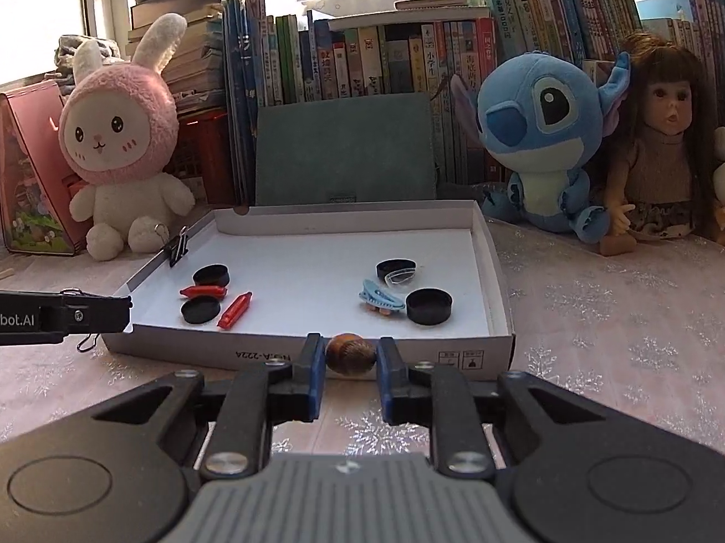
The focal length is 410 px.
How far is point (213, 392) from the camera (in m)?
0.09
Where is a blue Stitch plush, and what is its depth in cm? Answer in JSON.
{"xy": [540, 115], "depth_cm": 33.5}
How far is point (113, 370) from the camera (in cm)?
26.6
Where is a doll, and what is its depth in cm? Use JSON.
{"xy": [657, 166], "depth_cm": 34.7}
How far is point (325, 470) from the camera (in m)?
0.06
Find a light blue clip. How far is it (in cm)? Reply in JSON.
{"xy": [374, 295], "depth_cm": 30.6}
